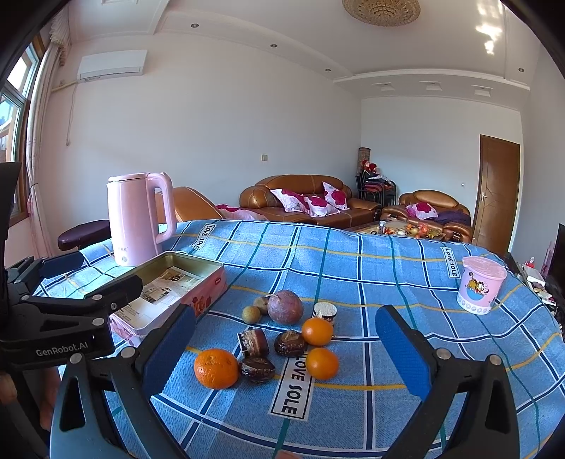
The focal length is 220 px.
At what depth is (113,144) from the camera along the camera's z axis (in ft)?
5.018

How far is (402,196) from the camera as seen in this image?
137.32 inches

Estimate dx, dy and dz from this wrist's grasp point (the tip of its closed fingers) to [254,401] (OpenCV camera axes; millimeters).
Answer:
(-31, 118, 40)

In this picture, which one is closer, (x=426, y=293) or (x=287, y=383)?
(x=287, y=383)

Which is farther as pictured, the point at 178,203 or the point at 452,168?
the point at 452,168

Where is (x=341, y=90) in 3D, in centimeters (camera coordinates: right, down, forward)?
(111.9, -303.4, 344.0)

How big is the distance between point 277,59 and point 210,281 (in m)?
3.558

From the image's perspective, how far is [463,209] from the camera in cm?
267.7

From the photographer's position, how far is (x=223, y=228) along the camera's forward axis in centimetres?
55.8

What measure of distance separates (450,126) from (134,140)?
16.068ft

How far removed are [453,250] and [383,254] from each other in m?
0.202

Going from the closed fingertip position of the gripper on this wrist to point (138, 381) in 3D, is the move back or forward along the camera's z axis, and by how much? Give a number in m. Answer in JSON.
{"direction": "back", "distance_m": 0.079}

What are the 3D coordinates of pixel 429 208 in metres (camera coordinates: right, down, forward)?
(2.272, -0.538, 2.826)

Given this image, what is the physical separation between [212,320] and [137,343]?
0.391ft

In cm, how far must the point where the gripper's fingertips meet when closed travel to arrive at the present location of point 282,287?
24.7

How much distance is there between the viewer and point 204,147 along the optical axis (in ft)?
7.357

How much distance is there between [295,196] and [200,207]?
1485 mm

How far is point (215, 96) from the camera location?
2106mm

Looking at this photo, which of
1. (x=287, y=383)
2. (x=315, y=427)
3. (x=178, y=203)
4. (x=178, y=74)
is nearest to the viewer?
(x=315, y=427)

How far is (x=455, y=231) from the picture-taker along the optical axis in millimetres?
2413

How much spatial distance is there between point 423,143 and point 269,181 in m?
3.101

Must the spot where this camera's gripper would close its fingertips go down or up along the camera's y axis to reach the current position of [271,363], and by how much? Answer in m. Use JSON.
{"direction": "down", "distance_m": 0.088}

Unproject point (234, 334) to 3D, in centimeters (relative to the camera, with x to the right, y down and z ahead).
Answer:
(-6.7, 12.1, 26.4)

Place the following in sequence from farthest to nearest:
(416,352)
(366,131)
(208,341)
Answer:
(366,131)
(208,341)
(416,352)

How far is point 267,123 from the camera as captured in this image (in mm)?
2688

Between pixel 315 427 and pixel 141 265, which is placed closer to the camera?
pixel 315 427

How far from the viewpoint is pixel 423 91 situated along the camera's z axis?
2.692m
